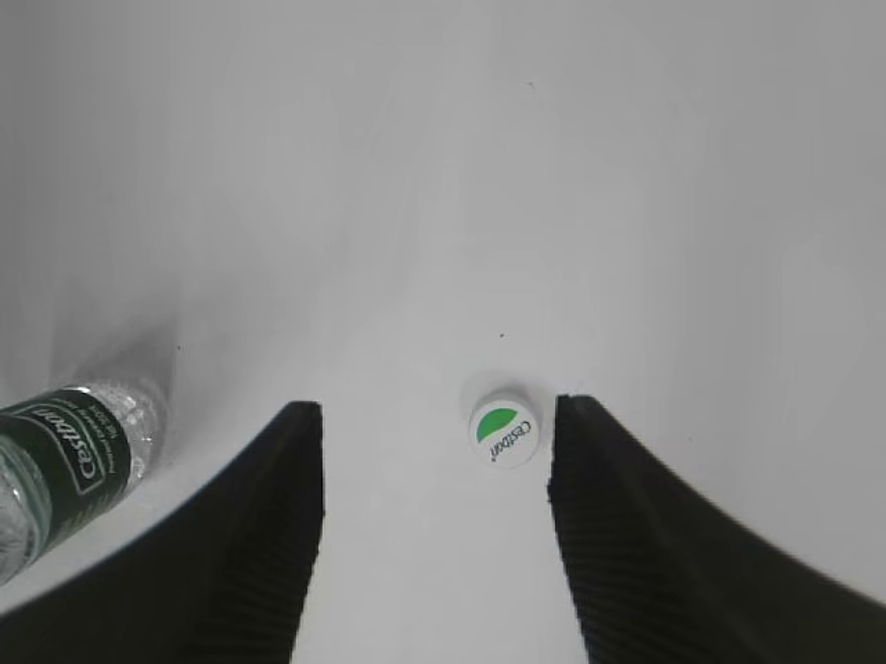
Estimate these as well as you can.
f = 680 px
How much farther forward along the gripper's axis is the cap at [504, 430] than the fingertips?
The cap at [504, 430] is 5.6 inches ahead.
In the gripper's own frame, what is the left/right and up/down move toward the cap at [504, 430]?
You'd move 1.2 inches right and 3.7 inches down.
